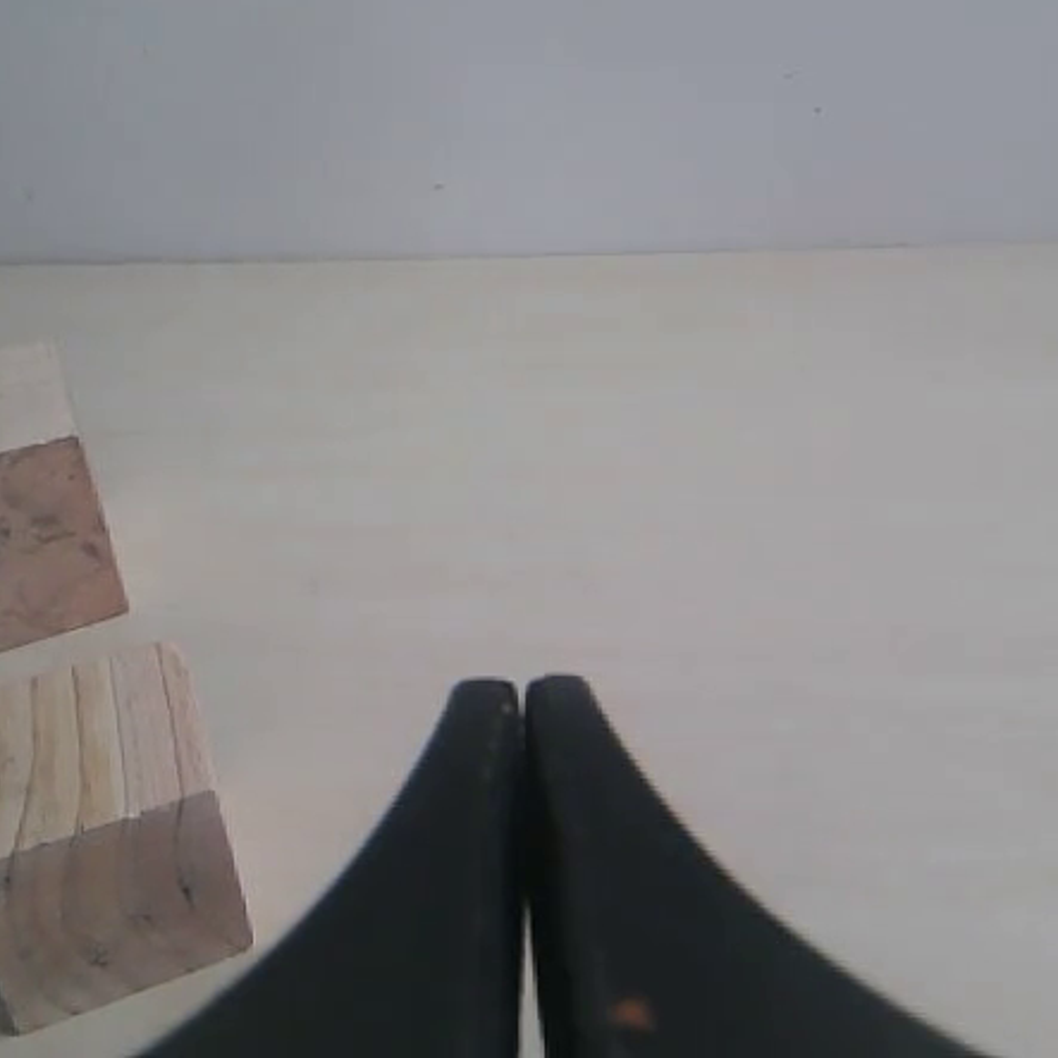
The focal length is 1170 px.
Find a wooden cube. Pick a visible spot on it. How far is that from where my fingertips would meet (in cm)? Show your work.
Where the fingertips would meet: at (518, 770), depth ≈ 12.0 cm
Wooden cube: at (89, 844), depth ≈ 27.5 cm
Ahead = object depth - fingertip depth = 27.5 - 12.0 = 15.5 cm
Right of the fingertips ≈ -9.7 cm
Down from the fingertips ≈ 6.0 cm
Total distance = √(ahead² + right² + down²) = √(15.5² + (-9.7)² + 6.0²) = 19.2 cm
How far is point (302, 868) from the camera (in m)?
0.33
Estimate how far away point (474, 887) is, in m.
0.08
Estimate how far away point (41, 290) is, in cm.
67.5
